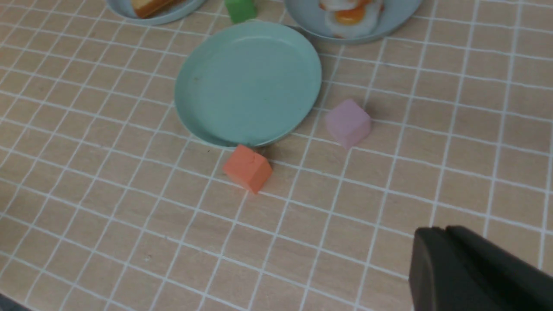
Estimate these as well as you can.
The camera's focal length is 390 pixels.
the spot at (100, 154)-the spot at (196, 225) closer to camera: the spot at (196, 225)
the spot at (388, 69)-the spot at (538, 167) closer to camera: the spot at (538, 167)
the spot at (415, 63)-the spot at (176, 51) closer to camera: the spot at (415, 63)
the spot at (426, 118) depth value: 43.4 cm
